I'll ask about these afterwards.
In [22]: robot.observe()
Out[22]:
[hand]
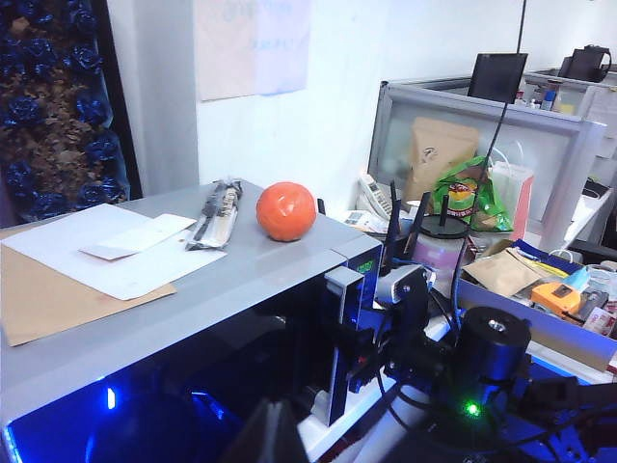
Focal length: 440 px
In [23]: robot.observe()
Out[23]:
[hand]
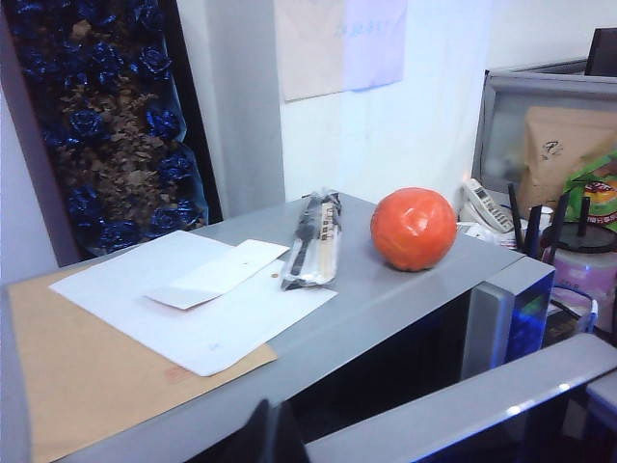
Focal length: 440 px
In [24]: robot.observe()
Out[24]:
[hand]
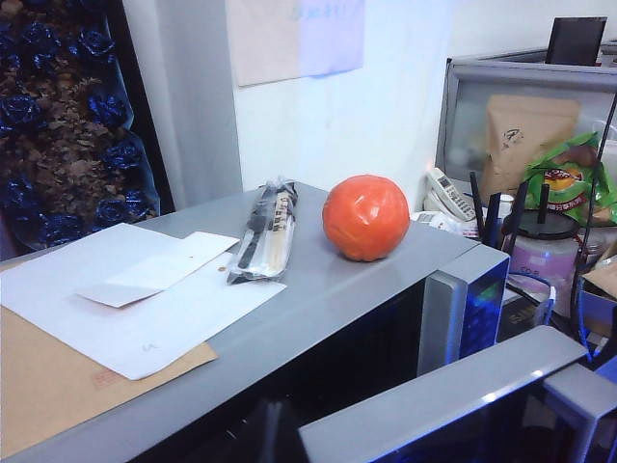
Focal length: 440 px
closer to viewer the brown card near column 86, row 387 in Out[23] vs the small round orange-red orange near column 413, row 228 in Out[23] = brown card
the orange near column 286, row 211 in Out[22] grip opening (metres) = 0.07
